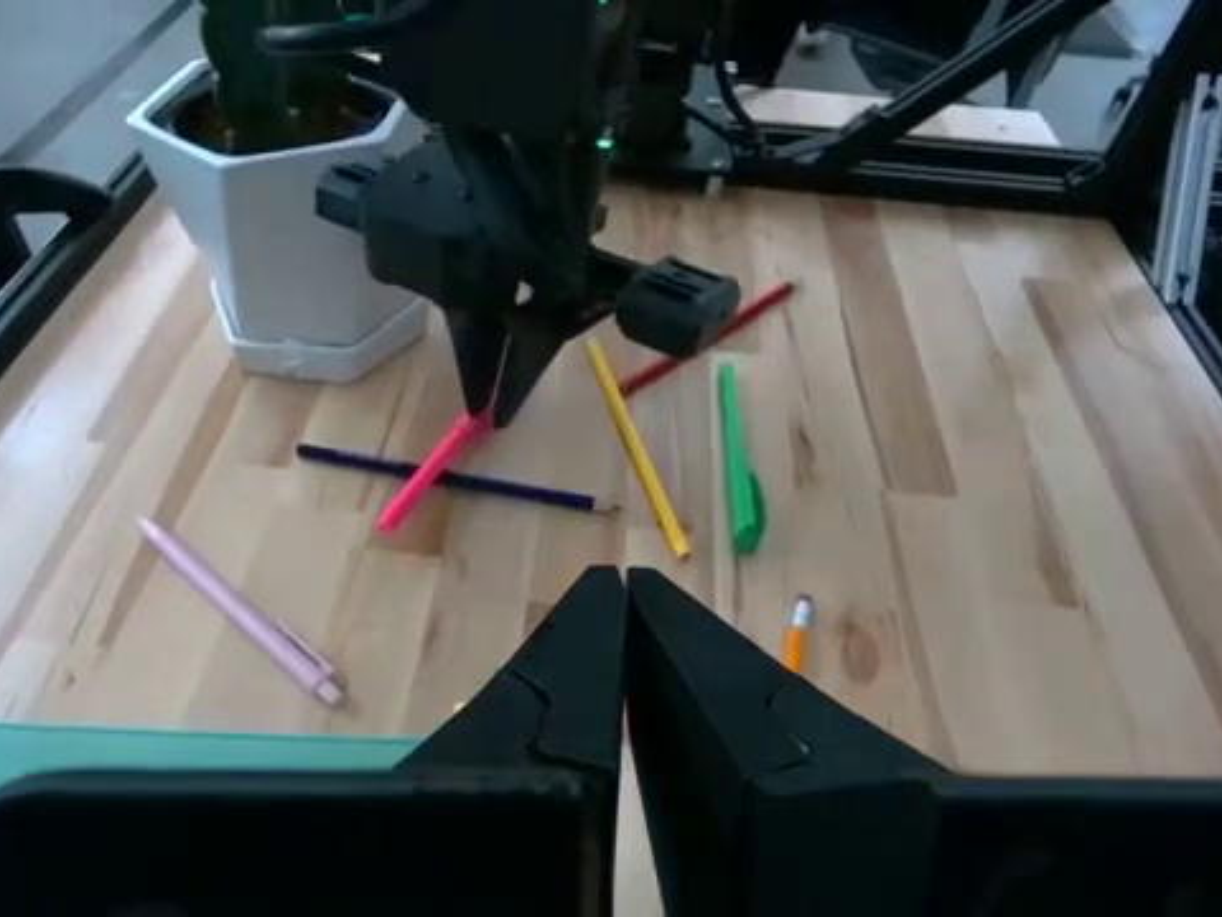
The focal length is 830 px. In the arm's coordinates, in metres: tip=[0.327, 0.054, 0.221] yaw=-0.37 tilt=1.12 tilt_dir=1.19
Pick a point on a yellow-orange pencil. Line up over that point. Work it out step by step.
Yellow-orange pencil: at (637, 452)
Spot straight below the gripper: below the image
Error right in the image: about 0.035 m
Error up in the image: about 0.254 m
Image right, in the arm's axes = (cos(yaw), sin(yaw)) = (cos(-0.37), sin(-0.37)) = (0.932, -0.362)
Image up, in the arm's axes = (-sin(yaw), cos(yaw)) = (0.362, 0.932)
Move = error right * image right + error up * image up = 0.035 * (0.932, -0.362) + 0.254 * (0.362, 0.932) = (0.125, 0.224) m
Goal = tip + move = (0.327, 0.054) + (0.125, 0.224) = (0.452, 0.278) m
Length of the move = sqrt(0.125^2 + 0.224^2) = 0.257 m
Lined up before the move (within 0.02 m)? 0.257 >= 0.02, so no
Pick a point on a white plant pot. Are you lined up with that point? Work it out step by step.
White plant pot: at (288, 243)
Spot straight below the gripper: below the image
Error right in the image: about -0.146 m
Error up in the image: about 0.304 m
Image right, in the arm's axes = (cos(yaw), sin(yaw)) = (cos(-0.37), sin(-0.37)) = (0.932, -0.362)
Image up, in the arm's axes = (-sin(yaw), cos(yaw)) = (0.362, 0.932)
Move = error right * image right + error up * image up = -0.146 * (0.932, -0.362) + 0.304 * (0.362, 0.932) = (-0.026, 0.336) m
Goal = tip + move = (0.327, 0.054) + (-0.026, 0.336) = (0.301, 0.390) m
Length of the move = sqrt((-0.026)^2 + 0.336^2) = 0.337 m
Lined up (within 0.02 m)? 0.337 >= 0.02, so no
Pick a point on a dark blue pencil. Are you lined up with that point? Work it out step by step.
Dark blue pencil: at (456, 477)
Spot straight below the gripper: below the image
Error right in the image: about -0.061 m
Error up in the image: about 0.233 m
Image right, in the arm's axes = (cos(yaw), sin(yaw)) = (cos(-0.37), sin(-0.37)) = (0.932, -0.362)
Image up, in the arm's axes = (-sin(yaw), cos(yaw)) = (0.362, 0.932)
Move = error right * image right + error up * image up = -0.061 * (0.932, -0.362) + 0.233 * (0.362, 0.932) = (0.027, 0.239) m
Goal = tip + move = (0.327, 0.054) + (0.027, 0.239) = (0.354, 0.293) m
Length of the move = sqrt(0.027^2 + 0.239^2) = 0.241 m
Lined up (within 0.02 m)? 0.241 >= 0.02, so no
